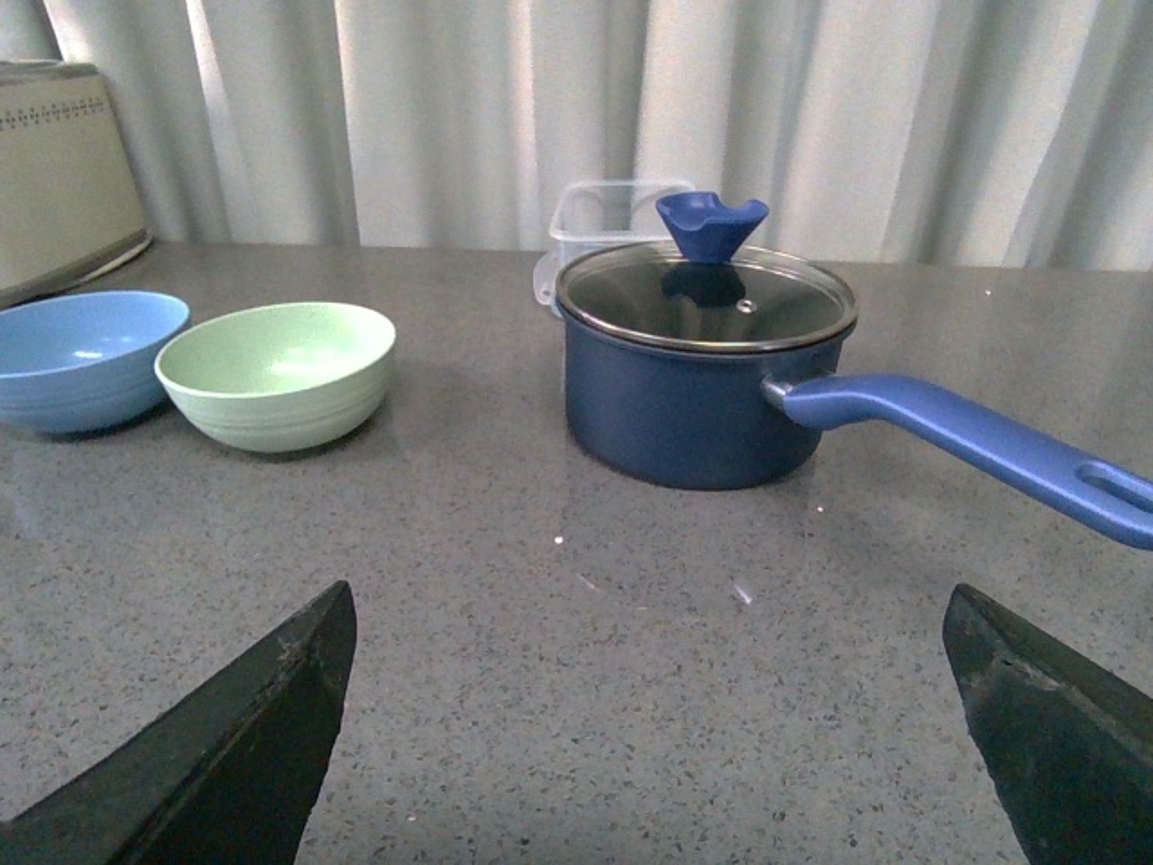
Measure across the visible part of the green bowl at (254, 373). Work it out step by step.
True size: about 12.6 cm
Opposite edges: (159, 377), (391, 377)
Apparent size = 391 - 159 = 232 px
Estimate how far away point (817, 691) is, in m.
0.275
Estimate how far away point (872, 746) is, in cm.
25.4
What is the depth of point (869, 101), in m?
0.679
